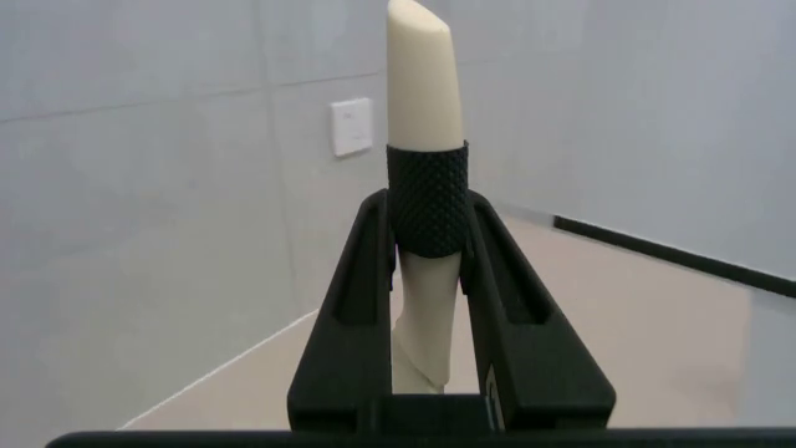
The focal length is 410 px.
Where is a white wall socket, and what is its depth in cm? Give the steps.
Location: (352, 112)
Edge pixels: (350, 100), (353, 152)
Apparent span = sqrt((353 - 350)**2 + (152 - 100)**2) = 52 px
True span ~ 8.2 cm
Distance from the camera = focal length * true span / apparent span = 410 * 8.2 / 52 = 64.7 cm
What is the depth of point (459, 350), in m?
0.640
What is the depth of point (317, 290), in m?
0.712
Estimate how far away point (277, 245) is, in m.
0.618
